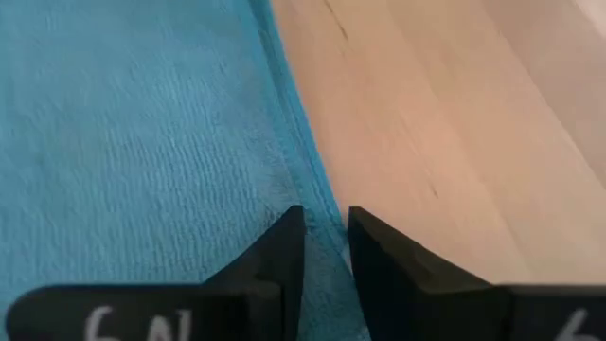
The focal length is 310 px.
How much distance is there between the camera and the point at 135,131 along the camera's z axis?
0.383 ft

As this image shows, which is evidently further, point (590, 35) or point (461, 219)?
point (590, 35)

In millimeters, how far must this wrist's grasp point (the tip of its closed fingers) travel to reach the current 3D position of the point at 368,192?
20

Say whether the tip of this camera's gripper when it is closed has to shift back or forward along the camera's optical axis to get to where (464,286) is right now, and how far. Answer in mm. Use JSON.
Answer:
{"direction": "back", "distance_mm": 54}

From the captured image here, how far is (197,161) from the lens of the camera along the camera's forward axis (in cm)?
11.5

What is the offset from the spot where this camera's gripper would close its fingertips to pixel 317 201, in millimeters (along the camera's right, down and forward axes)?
(-5, -7, 4)

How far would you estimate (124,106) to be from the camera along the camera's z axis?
0.119m

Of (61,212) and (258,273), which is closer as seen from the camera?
(258,273)

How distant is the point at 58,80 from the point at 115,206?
5.7cm

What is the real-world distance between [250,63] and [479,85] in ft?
0.333

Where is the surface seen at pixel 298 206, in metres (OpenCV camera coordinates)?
(-0.001, 0.012, 0.103)

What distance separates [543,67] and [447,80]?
48mm

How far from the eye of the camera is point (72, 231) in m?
0.105

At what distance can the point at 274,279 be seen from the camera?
0.199 feet

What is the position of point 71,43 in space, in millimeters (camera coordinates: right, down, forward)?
(-94, -52, 123)

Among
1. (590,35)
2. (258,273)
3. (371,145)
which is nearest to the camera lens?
(258,273)

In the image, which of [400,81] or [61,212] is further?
[400,81]

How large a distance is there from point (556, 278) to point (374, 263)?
8.3 centimetres

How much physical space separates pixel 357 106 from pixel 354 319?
0.268ft

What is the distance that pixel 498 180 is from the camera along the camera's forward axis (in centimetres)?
12.3

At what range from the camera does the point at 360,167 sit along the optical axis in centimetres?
12.1

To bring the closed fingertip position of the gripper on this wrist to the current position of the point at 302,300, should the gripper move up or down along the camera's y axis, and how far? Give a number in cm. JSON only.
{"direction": "down", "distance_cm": 2.4}

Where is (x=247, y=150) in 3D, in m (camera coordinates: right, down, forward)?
(-0.021, -0.008, 0.118)

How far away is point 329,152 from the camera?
12.2 cm

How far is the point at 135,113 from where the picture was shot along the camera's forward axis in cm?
11.8

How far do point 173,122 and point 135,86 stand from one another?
2.2 centimetres

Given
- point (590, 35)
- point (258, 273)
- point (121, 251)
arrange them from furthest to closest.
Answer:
point (590, 35), point (121, 251), point (258, 273)
